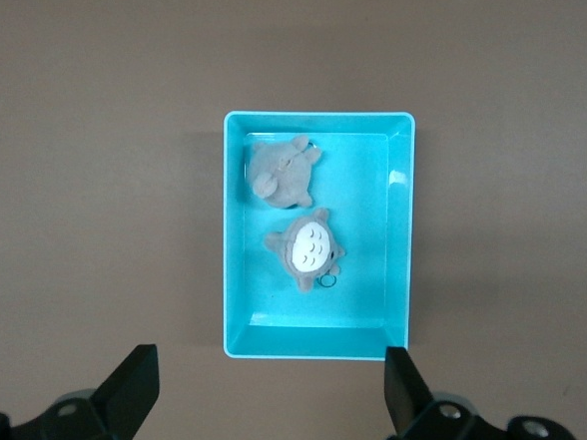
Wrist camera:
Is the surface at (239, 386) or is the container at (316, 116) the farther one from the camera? surface at (239, 386)
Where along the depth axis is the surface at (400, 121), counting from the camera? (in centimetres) 50.9
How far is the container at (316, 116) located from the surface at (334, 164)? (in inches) 4.4
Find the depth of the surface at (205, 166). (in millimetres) 594
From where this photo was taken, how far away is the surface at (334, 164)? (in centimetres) 59.2
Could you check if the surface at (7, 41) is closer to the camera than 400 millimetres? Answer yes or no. No.
